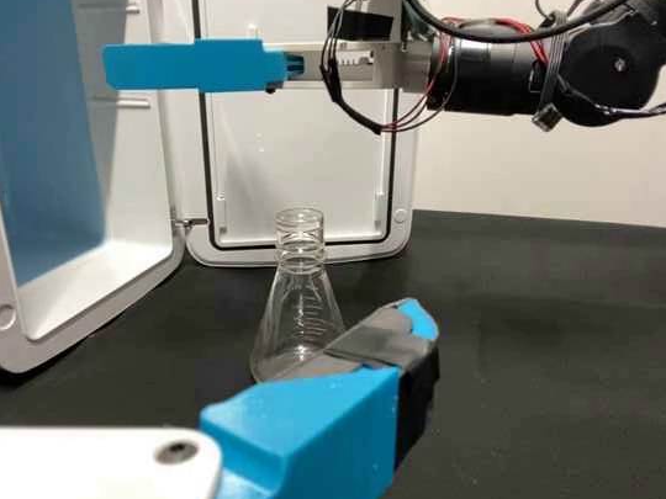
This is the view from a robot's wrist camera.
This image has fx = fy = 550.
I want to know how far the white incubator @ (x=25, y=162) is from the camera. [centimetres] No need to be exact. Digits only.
59
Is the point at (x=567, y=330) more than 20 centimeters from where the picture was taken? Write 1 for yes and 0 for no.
1
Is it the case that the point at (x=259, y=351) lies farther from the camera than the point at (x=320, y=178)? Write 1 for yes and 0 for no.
0
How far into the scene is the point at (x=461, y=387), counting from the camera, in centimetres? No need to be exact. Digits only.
42
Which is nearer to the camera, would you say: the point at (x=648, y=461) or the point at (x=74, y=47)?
point at (x=648, y=461)
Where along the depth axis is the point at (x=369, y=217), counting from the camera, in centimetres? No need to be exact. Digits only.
64
